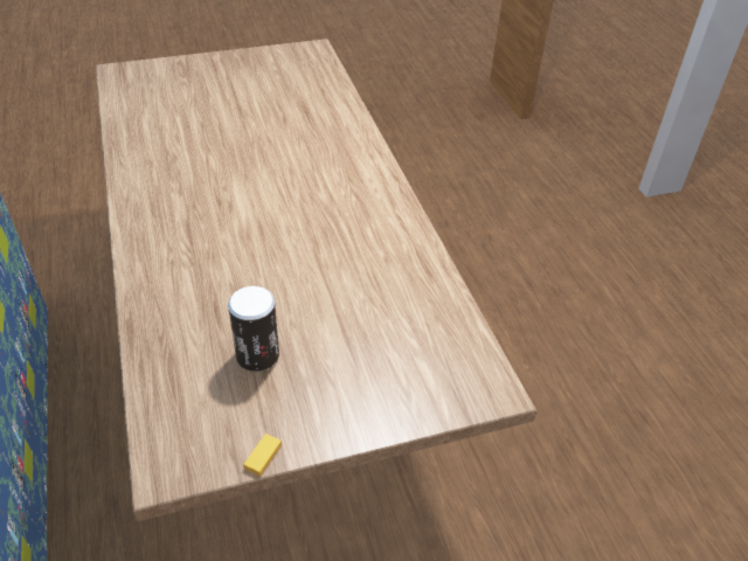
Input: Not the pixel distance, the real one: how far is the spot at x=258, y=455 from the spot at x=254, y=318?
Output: 186 mm
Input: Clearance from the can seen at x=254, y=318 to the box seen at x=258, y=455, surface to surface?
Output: 116 mm
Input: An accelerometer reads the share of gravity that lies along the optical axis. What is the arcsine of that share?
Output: 44°
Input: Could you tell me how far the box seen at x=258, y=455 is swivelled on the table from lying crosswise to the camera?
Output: 64°
